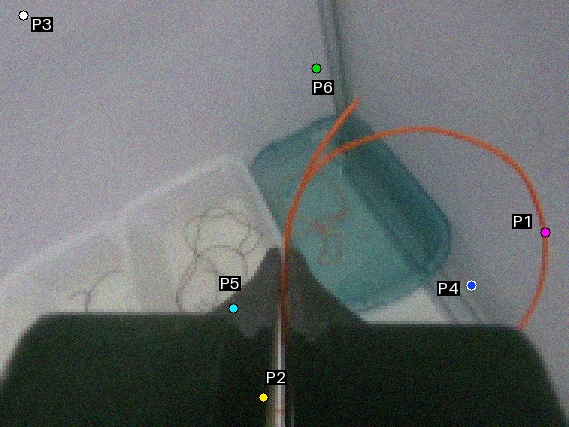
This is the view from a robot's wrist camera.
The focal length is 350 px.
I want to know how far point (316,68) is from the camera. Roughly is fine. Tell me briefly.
Around 626 millimetres.

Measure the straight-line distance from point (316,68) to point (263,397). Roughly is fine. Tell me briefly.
About 638 millimetres.

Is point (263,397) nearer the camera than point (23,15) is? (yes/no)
yes

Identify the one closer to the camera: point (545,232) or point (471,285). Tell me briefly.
Point (545,232).

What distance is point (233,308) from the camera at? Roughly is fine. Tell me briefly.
About 82 millimetres.

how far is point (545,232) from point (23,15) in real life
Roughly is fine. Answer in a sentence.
They're about 628 millimetres apart.

